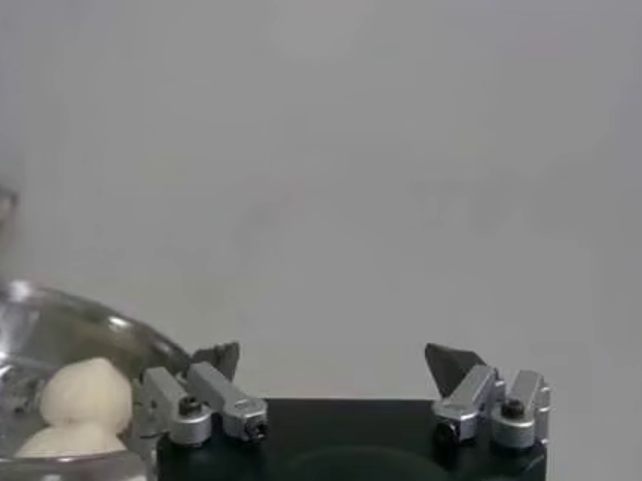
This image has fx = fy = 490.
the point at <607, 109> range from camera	43.8 cm
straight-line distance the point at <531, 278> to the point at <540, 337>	5.3 cm
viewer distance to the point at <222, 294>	61.4 cm
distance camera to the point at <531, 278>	44.7 cm
